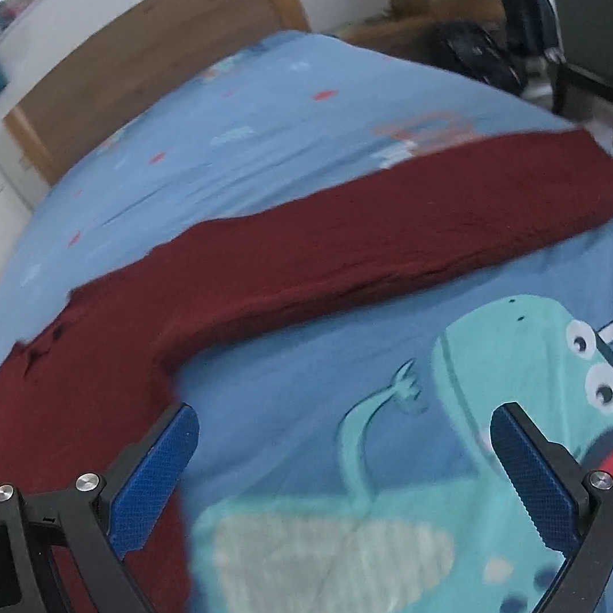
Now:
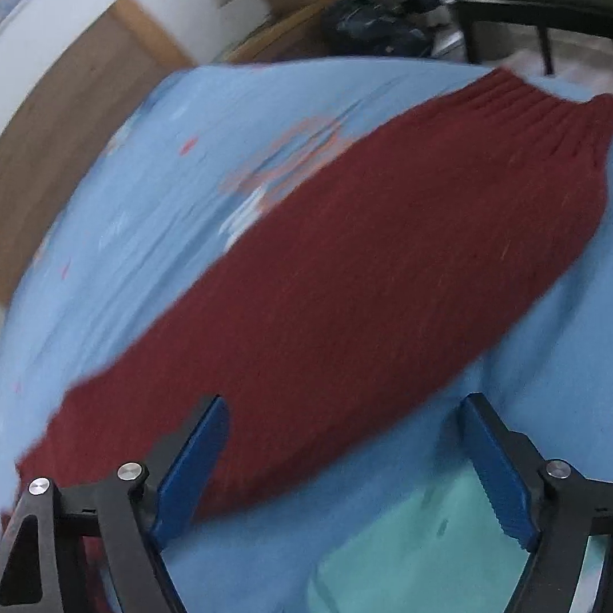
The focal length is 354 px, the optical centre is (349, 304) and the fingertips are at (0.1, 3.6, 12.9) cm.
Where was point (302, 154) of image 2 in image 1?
[443, 132]
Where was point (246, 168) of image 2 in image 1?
[397, 126]
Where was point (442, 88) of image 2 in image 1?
[544, 127]
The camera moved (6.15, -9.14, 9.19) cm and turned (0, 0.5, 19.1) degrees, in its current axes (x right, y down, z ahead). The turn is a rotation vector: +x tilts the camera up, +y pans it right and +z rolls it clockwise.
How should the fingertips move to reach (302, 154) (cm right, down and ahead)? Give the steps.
Match in image 1: (443, 132)
Lens distortion: too large to triangulate
Depth ≈ 22.0 cm
Right of the camera ≈ -3.2 cm
Down from the camera ≈ -10.0 cm
From the fingertips = (right, down, depth) − fingertips = (-3.2, -10.0, 22.0) − (0.1, 3.6, 12.9) = (-3.3, -13.6, 9.1) cm
Between the fingers? no
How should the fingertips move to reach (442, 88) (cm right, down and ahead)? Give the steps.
Match in image 1: (544, 127)
Lens distortion: too large to triangulate
Depth ≈ 18.7 cm
Right of the camera ≈ 5.8 cm
Down from the camera ≈ -13.5 cm
From the fingertips = (right, down, depth) − fingertips = (5.8, -13.5, 18.7) − (0.1, 3.6, 12.9) = (5.7, -17.1, 5.8) cm
Between the fingers? no
